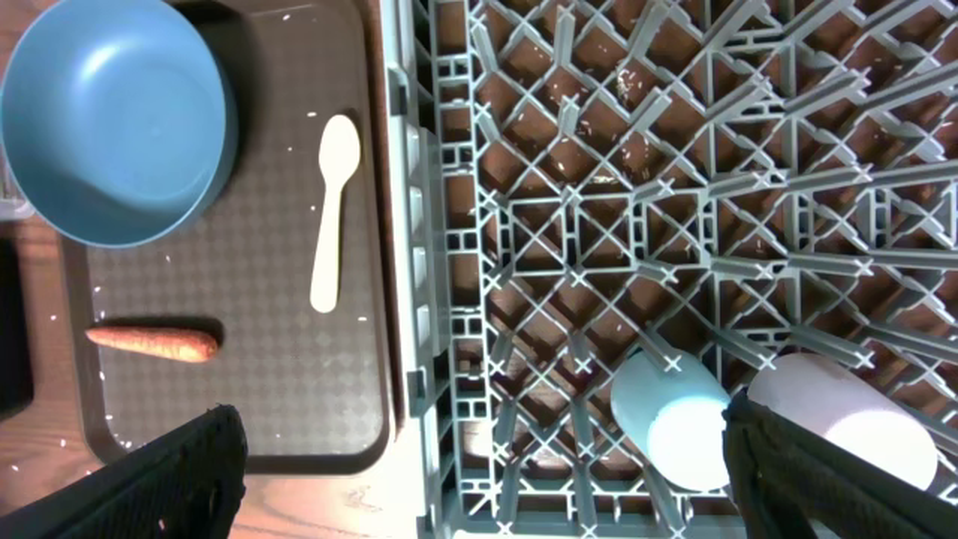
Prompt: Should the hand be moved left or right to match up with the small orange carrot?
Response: left

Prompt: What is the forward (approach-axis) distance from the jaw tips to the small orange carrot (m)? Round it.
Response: 0.27

